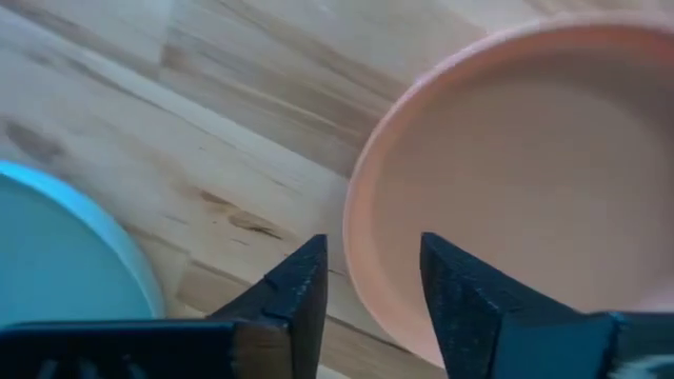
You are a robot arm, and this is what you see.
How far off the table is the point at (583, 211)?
0 millimetres.
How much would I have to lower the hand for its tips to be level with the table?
70 millimetres.
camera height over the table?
163 millimetres.
